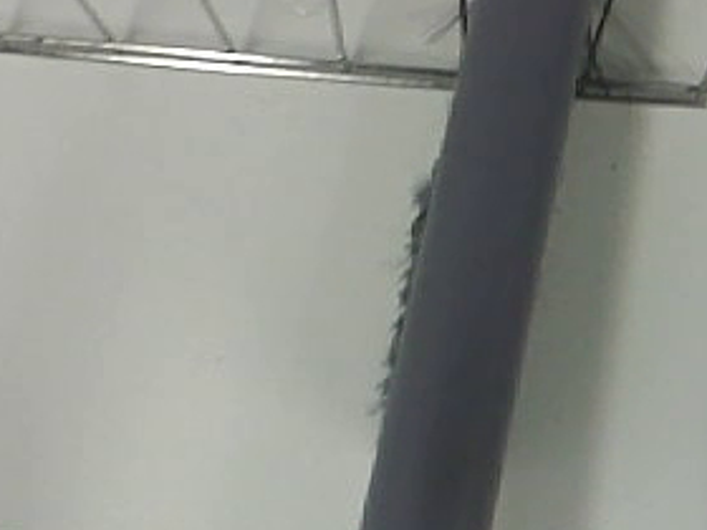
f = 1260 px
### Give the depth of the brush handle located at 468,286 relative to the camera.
10.9 inches.

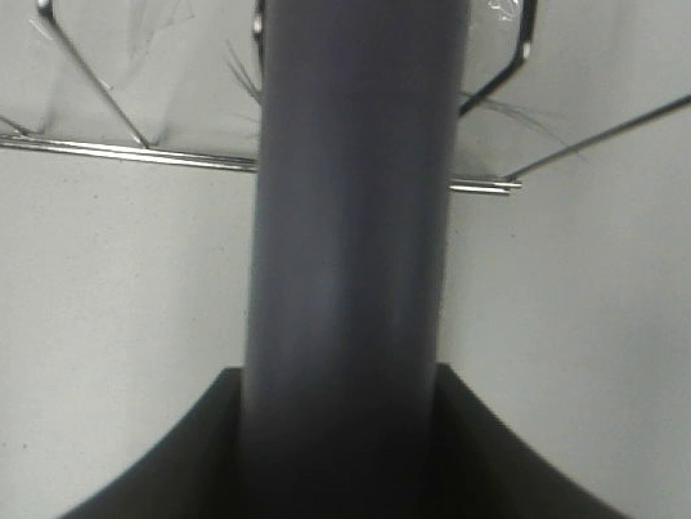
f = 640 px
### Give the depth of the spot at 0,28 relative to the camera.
7.8 inches.

